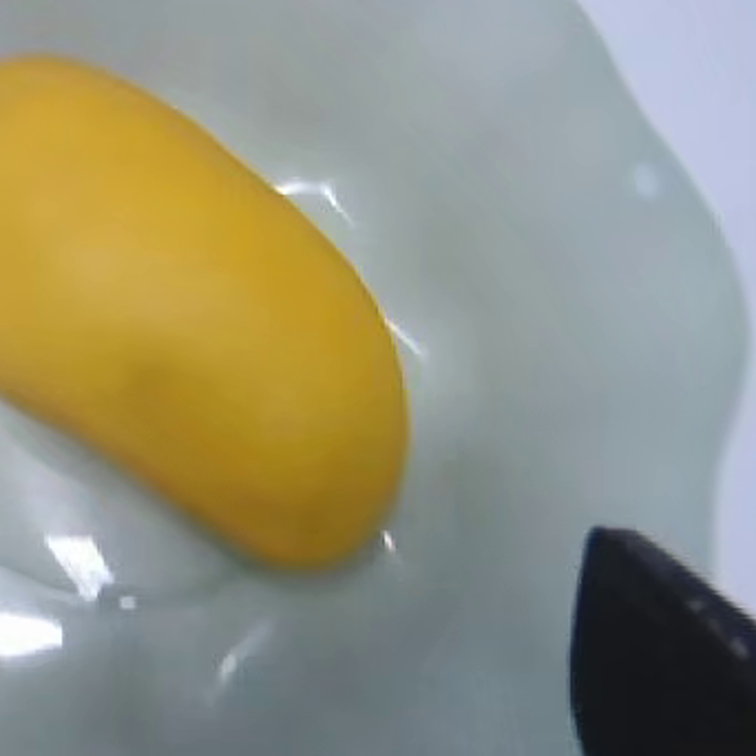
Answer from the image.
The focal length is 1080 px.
Operator: Please check if the fingers are aligned to the mango near (127, 286) within 13 mm. (yes/no)
Robot: no
Operator: Camera-to-mango near (127, 286) range?
Robot: about 184 mm
